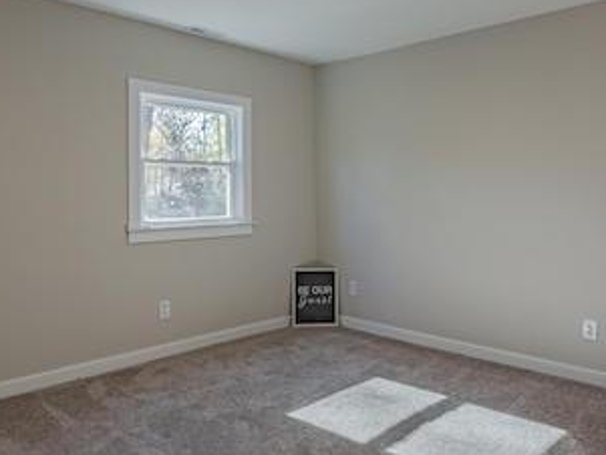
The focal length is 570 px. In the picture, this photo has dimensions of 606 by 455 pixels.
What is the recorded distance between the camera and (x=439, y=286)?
4.43 m

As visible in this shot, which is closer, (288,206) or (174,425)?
(174,425)

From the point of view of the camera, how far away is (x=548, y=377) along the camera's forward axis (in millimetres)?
3736

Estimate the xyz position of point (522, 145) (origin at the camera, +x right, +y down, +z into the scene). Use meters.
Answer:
(1.53, -0.57, 3.85)

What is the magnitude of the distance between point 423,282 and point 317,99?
1.97 meters

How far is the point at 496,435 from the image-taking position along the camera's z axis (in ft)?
9.43

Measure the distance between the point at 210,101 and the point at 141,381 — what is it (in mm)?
2143

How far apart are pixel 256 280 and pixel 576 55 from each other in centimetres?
301

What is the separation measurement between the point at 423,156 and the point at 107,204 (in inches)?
93.5

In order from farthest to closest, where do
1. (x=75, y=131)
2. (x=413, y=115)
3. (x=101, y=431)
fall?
(x=413, y=115) → (x=75, y=131) → (x=101, y=431)

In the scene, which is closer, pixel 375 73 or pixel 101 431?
pixel 101 431

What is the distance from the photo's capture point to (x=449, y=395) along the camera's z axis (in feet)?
11.3

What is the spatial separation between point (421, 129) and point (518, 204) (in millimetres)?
991

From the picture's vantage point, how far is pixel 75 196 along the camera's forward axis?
383cm

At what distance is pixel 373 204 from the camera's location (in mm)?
4861

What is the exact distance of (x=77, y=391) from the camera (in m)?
3.63

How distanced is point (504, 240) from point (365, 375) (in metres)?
1.36

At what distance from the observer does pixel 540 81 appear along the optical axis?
12.2 ft

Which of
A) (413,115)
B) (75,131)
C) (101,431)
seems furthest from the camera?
(413,115)

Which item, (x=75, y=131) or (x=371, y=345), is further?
(x=371, y=345)

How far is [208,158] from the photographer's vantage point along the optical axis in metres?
4.65

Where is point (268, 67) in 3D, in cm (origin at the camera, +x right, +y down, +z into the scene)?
(-28, -140, 490)

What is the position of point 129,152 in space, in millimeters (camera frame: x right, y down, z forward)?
(-1210, -546, 4085)
